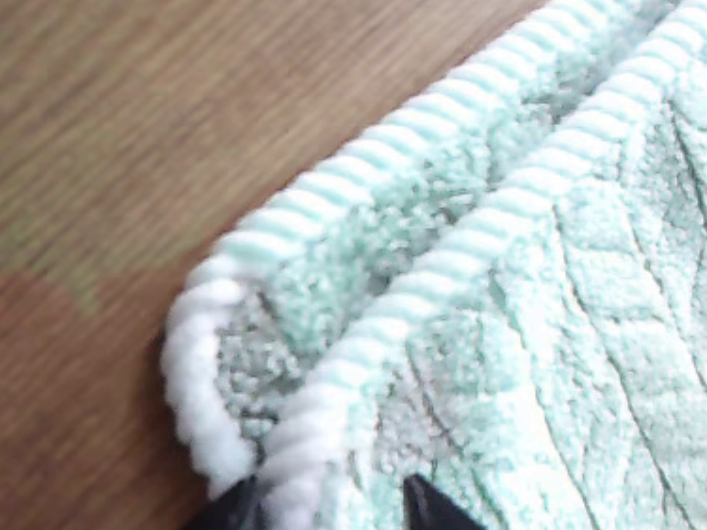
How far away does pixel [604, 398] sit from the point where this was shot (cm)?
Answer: 17.9 cm
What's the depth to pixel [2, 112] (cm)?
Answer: 12.7 cm
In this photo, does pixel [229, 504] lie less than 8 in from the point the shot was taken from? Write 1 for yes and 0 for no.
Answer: 1
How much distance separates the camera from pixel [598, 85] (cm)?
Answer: 18.5 cm
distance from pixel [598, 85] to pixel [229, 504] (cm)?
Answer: 11.9 cm
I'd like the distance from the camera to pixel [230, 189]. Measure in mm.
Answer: 146 mm
